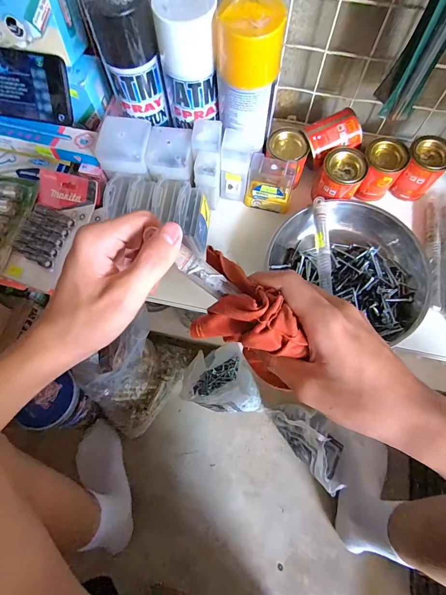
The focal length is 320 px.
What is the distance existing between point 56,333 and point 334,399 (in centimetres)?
19.2

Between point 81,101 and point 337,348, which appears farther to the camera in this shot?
point 81,101

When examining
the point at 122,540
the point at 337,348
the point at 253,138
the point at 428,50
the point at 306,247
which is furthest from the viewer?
the point at 122,540

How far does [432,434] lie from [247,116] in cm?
35.8

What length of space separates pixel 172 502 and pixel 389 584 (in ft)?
1.482

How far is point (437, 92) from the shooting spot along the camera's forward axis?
0.416 meters

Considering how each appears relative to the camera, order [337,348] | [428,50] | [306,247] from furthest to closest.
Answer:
[306,247] → [428,50] → [337,348]

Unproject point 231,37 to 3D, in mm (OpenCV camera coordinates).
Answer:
(8, -243, 302)

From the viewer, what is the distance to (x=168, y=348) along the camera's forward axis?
2.325 feet

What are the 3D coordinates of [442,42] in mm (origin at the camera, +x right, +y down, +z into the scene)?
(203, -235, 299)

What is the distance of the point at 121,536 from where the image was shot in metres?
0.607

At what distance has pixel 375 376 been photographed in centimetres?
20.7

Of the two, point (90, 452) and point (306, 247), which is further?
point (90, 452)

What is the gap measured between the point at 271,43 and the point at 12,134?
342 millimetres

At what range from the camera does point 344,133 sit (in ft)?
1.377

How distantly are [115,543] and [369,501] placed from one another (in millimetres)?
477

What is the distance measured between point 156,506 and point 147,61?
2.455 ft

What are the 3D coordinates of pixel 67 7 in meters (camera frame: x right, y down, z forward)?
(-0.181, -0.338, 0.377)

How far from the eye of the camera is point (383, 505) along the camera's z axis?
60.2cm

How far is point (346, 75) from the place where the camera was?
42.9 centimetres

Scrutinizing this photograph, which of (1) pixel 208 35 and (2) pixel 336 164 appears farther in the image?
(2) pixel 336 164

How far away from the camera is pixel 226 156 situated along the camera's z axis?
409mm

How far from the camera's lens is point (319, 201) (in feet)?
1.387
